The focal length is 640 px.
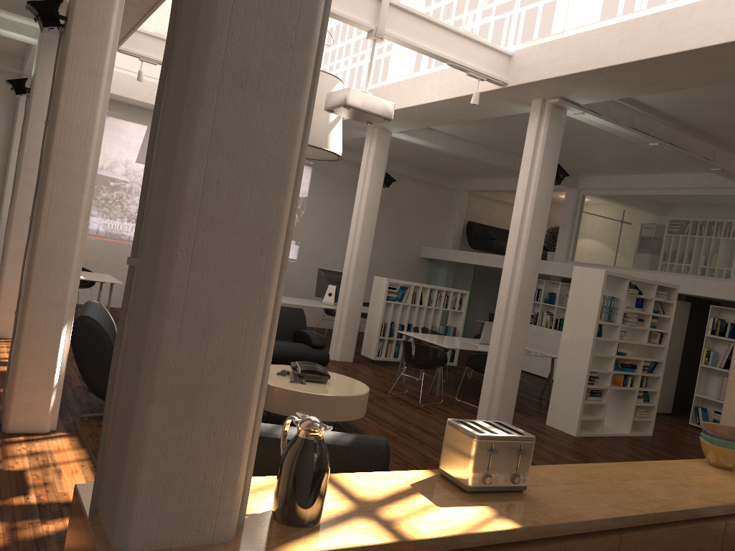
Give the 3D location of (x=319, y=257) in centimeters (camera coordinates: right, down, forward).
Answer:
(-142, -54, 1872)

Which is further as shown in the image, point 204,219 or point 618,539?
point 618,539

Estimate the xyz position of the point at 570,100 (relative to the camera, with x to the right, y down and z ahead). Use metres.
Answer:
(2.94, -2.54, 9.22)

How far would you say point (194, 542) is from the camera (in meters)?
2.12

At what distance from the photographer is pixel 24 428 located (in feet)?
20.2

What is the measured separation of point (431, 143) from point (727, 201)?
6.40 m

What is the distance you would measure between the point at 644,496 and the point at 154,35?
1056 cm

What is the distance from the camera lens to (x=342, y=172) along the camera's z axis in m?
18.8

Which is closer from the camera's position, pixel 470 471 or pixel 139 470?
pixel 139 470

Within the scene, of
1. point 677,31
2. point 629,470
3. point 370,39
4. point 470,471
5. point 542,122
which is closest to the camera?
point 470,471

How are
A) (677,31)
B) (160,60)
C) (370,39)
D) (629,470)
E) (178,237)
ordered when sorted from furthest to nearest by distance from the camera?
1. (160,60)
2. (370,39)
3. (677,31)
4. (629,470)
5. (178,237)

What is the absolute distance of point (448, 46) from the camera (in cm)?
849

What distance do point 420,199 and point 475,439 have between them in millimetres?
17651

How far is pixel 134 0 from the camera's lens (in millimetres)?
8164

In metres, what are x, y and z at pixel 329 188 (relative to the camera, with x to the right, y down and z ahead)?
(-1.13, -2.56, 18.65)

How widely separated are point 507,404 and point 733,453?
5144mm

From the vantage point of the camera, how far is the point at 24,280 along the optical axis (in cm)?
617

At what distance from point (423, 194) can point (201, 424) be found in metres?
18.8

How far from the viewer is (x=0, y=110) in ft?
46.5

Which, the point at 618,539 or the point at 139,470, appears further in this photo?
the point at 618,539

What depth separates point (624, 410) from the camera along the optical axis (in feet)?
36.2

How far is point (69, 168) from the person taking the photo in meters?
6.10

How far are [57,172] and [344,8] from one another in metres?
3.82
